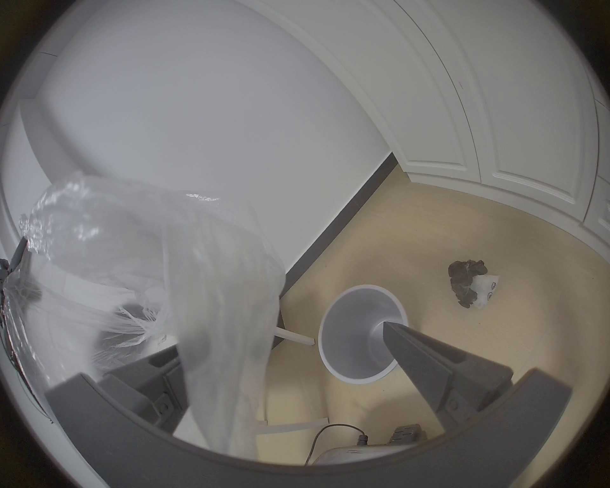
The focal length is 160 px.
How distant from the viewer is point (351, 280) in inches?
28.86

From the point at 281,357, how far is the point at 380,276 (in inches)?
25.01

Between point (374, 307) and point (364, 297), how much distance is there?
63 mm

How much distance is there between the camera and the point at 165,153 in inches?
21.43

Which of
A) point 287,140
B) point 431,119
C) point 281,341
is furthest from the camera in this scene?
point 281,341

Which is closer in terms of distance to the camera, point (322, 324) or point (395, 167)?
point (322, 324)

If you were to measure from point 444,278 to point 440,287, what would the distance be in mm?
35

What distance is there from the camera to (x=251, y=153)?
26.75 inches

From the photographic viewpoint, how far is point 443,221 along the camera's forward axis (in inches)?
20.80

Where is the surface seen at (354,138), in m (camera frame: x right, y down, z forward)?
(0.271, -0.581, 0.787)

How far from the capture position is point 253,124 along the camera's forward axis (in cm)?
62.6

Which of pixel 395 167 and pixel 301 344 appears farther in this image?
pixel 395 167

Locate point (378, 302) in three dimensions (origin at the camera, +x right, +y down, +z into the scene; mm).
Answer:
(201, 157, 415)

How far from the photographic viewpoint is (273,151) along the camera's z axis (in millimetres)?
706

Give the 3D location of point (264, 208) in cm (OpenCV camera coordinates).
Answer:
(-20.5, -18.2, 80.5)

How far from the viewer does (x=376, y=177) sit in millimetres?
912

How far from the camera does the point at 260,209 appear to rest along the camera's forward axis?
0.80 meters

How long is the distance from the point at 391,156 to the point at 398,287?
805 mm

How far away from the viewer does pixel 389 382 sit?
1.235ft

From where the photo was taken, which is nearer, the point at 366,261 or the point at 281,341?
the point at 366,261

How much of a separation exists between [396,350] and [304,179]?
82.9 cm

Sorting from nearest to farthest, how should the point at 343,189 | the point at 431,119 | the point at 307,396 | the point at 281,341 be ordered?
the point at 431,119, the point at 307,396, the point at 281,341, the point at 343,189

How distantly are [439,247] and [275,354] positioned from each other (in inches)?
36.22
